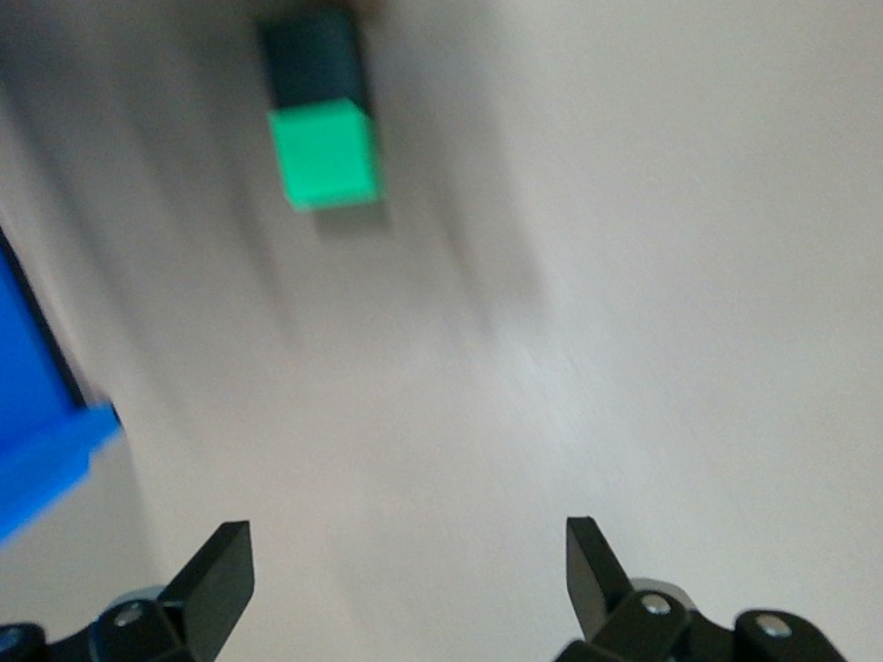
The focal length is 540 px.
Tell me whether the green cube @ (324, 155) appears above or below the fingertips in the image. Above.
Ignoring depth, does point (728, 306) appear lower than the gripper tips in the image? No.
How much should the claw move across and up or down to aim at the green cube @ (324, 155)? Left 34 millimetres and up 122 millimetres.
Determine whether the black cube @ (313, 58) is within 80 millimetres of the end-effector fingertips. No.
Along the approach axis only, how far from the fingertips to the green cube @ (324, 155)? ~51 millimetres.
